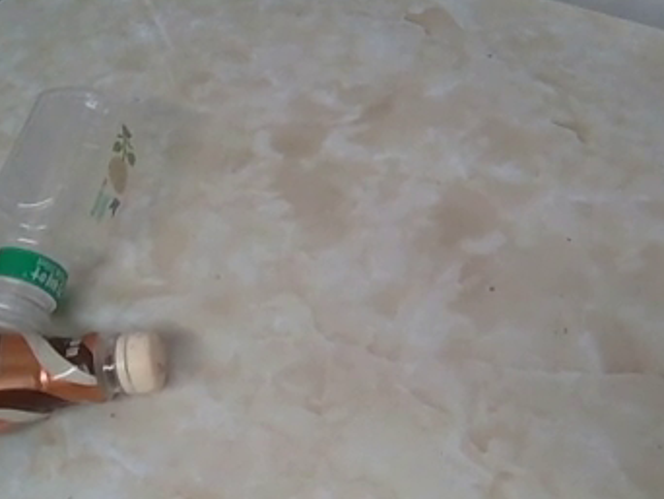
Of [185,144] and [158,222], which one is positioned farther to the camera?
[185,144]

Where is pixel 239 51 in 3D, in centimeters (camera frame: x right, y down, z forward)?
(-6.7, -14.6, 59.5)

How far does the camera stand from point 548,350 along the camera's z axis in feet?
1.257

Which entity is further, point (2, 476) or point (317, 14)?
point (317, 14)

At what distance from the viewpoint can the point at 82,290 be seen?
476 millimetres

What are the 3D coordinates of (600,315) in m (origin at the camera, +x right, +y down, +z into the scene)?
(0.142, 0.034, 0.390)

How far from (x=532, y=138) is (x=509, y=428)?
199mm

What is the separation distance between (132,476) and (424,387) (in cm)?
15.4

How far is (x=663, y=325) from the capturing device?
378 mm

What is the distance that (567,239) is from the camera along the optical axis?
1.392ft

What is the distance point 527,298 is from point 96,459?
0.242m

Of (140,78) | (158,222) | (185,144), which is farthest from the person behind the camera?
(140,78)

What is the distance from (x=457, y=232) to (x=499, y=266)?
0.036m

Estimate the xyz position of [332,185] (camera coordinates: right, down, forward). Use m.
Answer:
(0.002, -0.039, 0.489)

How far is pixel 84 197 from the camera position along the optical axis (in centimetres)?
46.7

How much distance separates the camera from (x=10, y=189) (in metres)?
0.461

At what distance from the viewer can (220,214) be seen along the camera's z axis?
0.493m

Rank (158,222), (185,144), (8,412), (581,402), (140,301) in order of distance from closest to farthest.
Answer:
(581,402), (8,412), (140,301), (158,222), (185,144)

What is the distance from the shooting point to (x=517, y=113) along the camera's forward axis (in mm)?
496

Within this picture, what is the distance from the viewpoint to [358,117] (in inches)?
20.61

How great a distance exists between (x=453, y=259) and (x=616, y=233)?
9.3cm

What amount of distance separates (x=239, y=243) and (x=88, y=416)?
13.2 cm

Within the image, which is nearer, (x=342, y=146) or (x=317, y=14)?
(x=342, y=146)
